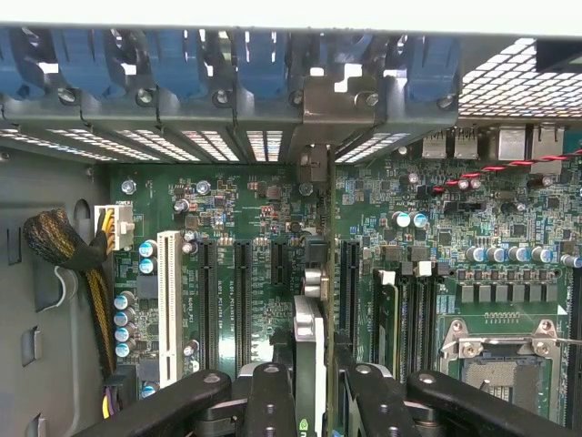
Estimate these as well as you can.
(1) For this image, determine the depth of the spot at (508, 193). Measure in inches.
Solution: 8.3 inches
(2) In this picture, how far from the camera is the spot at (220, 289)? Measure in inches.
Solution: 8.2 inches
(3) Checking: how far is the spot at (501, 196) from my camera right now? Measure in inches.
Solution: 8.3 inches
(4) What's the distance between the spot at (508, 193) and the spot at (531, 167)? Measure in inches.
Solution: 1.2 inches
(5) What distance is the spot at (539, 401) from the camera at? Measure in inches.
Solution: 8.7 inches
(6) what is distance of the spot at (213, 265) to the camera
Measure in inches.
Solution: 8.1 inches
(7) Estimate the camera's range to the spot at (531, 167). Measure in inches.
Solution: 7.3 inches
